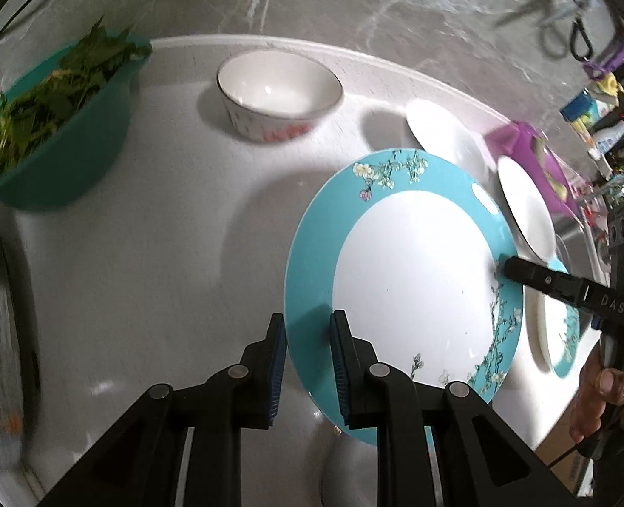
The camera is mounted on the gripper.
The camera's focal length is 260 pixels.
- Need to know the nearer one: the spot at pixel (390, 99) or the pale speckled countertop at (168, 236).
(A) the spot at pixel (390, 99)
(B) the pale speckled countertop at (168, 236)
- B
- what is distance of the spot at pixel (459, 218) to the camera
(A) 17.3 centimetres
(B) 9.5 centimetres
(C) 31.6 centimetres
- A
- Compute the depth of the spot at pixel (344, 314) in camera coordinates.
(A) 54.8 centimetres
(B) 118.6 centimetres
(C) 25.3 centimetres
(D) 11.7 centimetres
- D
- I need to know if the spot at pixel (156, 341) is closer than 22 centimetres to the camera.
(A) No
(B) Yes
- B
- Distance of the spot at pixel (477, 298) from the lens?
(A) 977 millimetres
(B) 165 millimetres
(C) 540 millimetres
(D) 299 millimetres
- B
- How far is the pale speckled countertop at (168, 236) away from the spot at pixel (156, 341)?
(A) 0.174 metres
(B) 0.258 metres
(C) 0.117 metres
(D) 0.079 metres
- D
